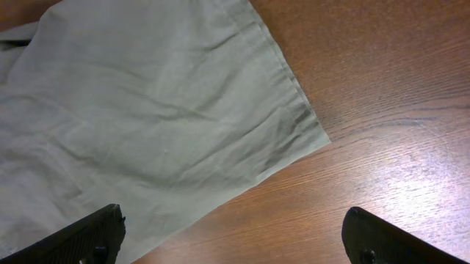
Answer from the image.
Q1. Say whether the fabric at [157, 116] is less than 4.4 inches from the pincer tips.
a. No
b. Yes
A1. a.

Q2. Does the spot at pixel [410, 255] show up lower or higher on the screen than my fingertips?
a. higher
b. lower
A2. b.

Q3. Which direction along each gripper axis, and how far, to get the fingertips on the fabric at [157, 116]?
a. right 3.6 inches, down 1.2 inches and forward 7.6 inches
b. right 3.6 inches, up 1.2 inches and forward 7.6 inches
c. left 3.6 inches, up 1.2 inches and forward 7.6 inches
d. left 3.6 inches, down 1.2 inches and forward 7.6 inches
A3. d.

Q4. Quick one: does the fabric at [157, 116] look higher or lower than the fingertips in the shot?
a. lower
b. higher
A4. b.

